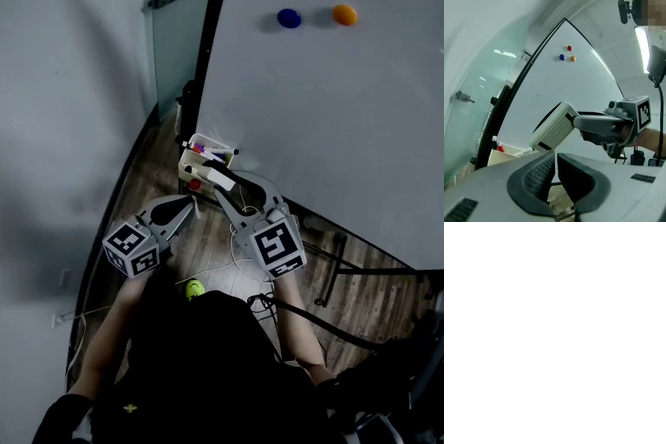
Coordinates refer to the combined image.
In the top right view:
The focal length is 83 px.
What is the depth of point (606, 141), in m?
0.169
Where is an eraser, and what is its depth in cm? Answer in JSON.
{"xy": [554, 125], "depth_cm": 14.9}
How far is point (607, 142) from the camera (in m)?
0.165
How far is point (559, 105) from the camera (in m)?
0.157
